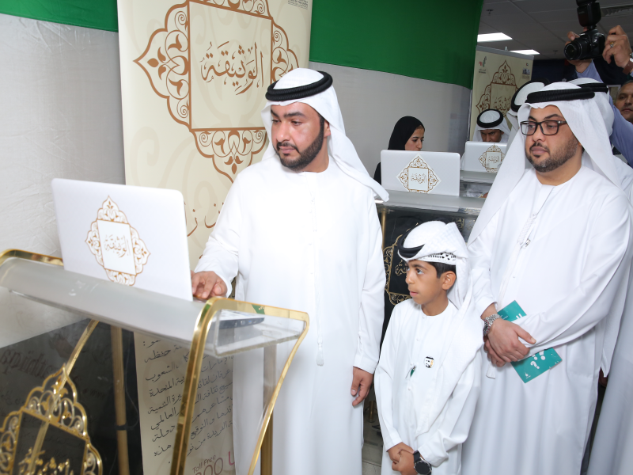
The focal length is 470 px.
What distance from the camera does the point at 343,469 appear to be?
1793 millimetres

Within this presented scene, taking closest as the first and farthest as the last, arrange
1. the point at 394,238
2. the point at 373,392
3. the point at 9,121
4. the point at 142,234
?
the point at 142,234, the point at 9,121, the point at 394,238, the point at 373,392

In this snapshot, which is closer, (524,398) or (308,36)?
(524,398)

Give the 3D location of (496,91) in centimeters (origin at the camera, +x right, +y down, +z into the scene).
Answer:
(254, -206, 668)

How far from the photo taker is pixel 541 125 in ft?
5.87

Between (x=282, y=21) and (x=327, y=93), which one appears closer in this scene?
(x=327, y=93)

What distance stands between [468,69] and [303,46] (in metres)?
4.10

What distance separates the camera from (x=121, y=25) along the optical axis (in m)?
1.61

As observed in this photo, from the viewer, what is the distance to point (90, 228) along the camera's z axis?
0.98 metres

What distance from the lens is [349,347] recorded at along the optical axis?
1.78 meters

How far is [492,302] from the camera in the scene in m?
1.80

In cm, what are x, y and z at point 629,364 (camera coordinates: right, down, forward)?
(132, 54, 201)

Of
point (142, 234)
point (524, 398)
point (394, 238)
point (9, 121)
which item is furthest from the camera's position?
point (394, 238)

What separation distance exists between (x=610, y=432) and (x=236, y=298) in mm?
1677

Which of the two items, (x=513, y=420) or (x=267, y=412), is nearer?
(x=267, y=412)

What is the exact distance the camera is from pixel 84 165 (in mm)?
1769

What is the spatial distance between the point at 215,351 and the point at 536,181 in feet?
5.11

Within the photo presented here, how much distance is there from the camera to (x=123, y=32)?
162 centimetres

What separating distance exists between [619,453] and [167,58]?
93.5 inches

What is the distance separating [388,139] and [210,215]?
105 inches

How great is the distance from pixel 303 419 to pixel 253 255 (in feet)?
2.03

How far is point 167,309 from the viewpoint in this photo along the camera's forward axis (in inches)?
34.3

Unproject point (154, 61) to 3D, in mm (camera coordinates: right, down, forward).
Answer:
(-590, -642, 1729)
